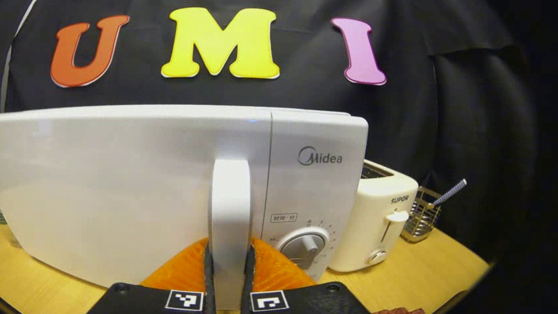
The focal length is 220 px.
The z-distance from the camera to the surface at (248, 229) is 4.0 inches.
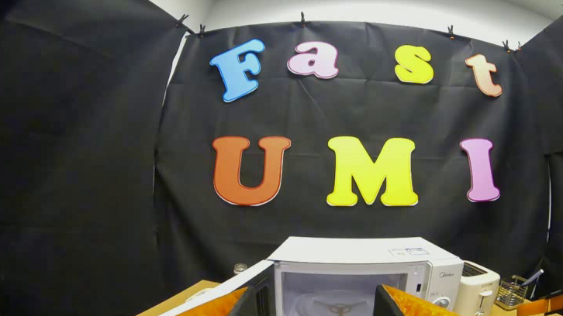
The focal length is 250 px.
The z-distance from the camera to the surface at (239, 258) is 32.6 inches.
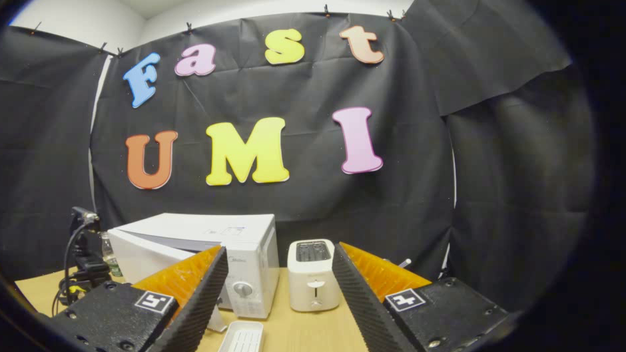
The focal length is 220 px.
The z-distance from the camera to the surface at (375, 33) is 35.1 inches.
